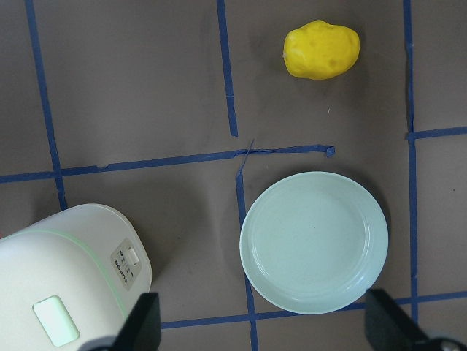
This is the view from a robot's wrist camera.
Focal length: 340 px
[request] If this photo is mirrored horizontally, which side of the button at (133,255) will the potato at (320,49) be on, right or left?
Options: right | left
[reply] left
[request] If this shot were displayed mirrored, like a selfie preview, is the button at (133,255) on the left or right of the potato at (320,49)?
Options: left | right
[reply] right
